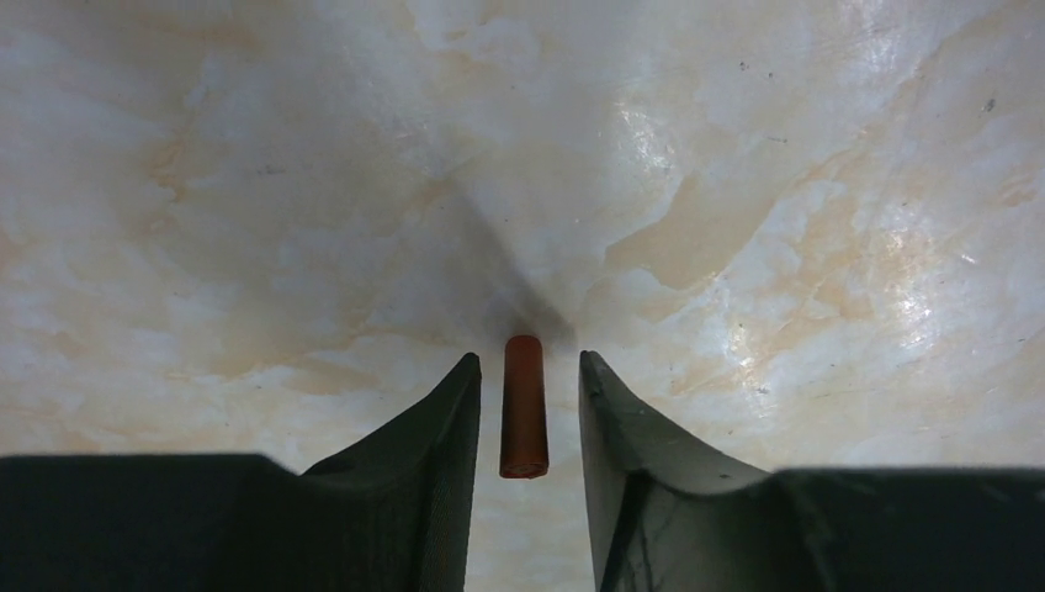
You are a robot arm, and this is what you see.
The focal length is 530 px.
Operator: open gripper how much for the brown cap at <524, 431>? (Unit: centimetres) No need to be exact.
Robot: Roughly 1 centimetre.
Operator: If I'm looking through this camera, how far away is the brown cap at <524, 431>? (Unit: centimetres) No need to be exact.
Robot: I'd say 13 centimetres.
